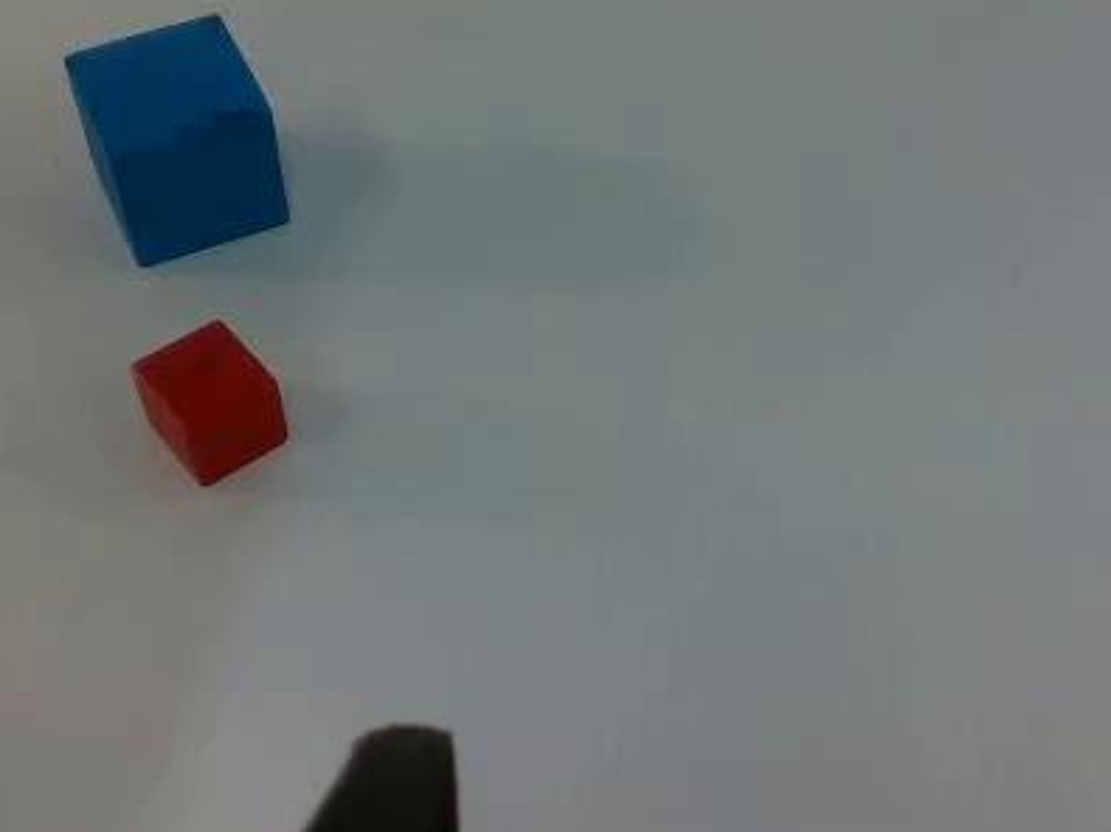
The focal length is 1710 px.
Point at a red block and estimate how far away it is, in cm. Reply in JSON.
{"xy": [209, 400], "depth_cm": 46.0}
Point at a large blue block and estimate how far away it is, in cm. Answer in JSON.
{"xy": [181, 136], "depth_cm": 49.5}
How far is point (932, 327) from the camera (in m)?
0.510
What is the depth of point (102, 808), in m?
0.413
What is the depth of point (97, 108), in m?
0.500
